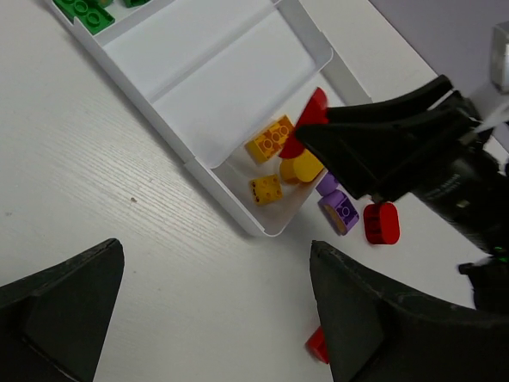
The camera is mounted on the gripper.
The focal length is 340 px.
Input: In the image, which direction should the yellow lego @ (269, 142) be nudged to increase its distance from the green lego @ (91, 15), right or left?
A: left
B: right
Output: B
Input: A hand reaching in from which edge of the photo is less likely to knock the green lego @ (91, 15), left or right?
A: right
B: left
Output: A
